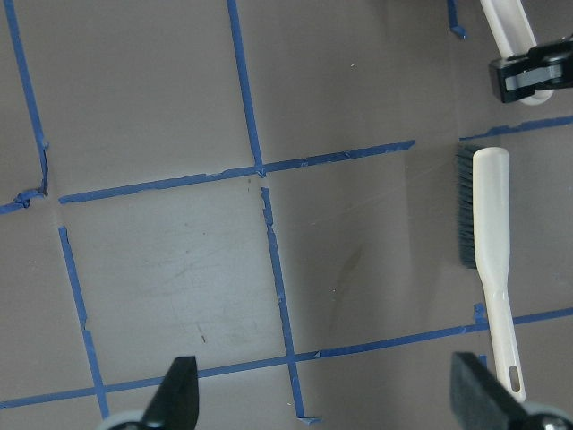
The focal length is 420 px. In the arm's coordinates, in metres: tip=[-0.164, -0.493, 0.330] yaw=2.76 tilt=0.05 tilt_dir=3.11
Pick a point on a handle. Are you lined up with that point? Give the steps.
Handle: pixel (506, 354)
Spot straight below the gripper: (289, 237)
Offset right in the picture: about 0.230 m
Offset up in the picture: about -0.124 m
Picture right, in the arm's axes = (cos(yaw), sin(yaw)) = (cos(2.76), sin(2.76)) = (-0.928, 0.372)
Picture up, in the arm's axes = (-sin(yaw), cos(yaw)) = (-0.372, -0.928)
Move = offset right * picture right + offset up * picture up = 0.230 * (-0.928, 0.372) + (-0.124) * (-0.372, -0.928) = (-0.167, 0.201) m
Target = tip + move = (-0.164, -0.493) + (-0.167, 0.201) = (-0.331, -0.292) m
Distance to move = sqrt((-0.167)^2 + 0.201^2) = 0.261 m
Lined up (within 0.02 m)? 0.261 >= 0.02, so no
